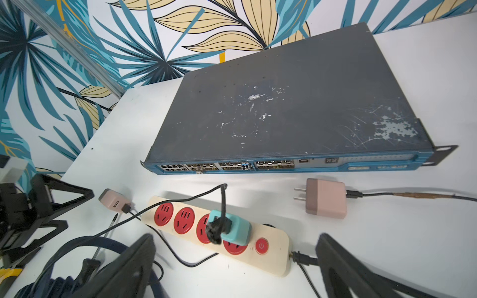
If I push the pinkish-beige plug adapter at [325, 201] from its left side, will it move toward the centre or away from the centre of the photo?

Away from the centre

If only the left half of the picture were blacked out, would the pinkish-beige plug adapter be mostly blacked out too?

No

